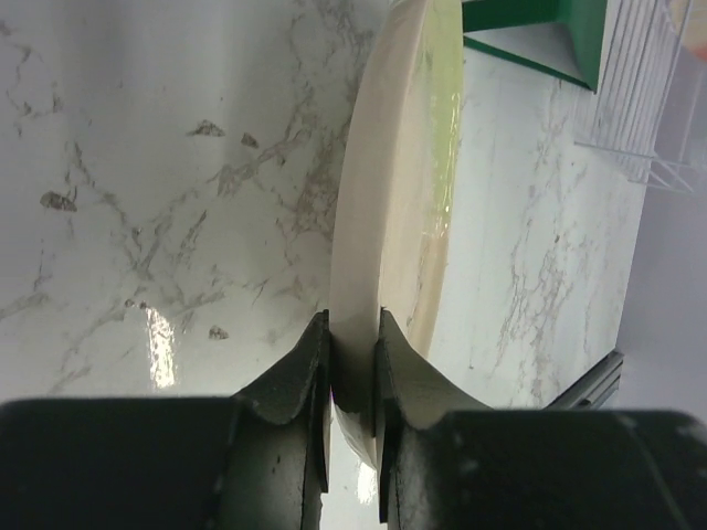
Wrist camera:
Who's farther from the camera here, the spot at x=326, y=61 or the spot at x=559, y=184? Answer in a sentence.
Of the pair the spot at x=326, y=61 and the spot at x=559, y=184, the one farther out is the spot at x=559, y=184.
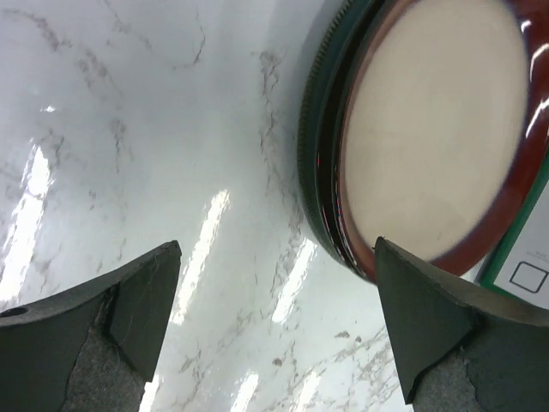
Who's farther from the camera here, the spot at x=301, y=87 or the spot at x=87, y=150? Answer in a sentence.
Of the pair the spot at x=301, y=87 and the spot at x=87, y=150, the one farther out is the spot at x=301, y=87.
